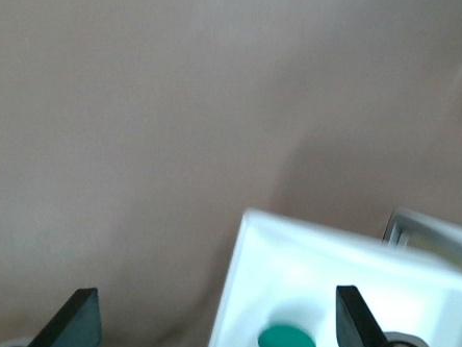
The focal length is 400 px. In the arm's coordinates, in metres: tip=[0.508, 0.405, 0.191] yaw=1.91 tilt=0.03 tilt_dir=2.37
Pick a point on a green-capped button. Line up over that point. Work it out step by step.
Green-capped button: at (284, 343)
Where the gripper would land: (223, 193)
Gap right in the picture ≈ 0.039 m
Gap up in the picture ≈ -0.073 m
Picture right, in the arm's axes = (cos(yaw), sin(yaw)) = (cos(1.91), sin(1.91)) = (-0.333, 0.943)
Picture up, in the arm's axes = (-sin(yaw), cos(yaw)) = (-0.943, -0.333)
Move = gap right × picture right + gap up × picture up = 0.039 × (-0.333, 0.943) + (-0.073) × (-0.943, -0.333) = (0.056, 0.061) m
New position = tip + move = (0.508, 0.405) + (0.056, 0.061) = (0.564, 0.466) m
Length of the move = √(0.056² + 0.061²) = 0.083 m
Already lined up (within 0.02 m)? 0.083 ≥ 0.02, so no
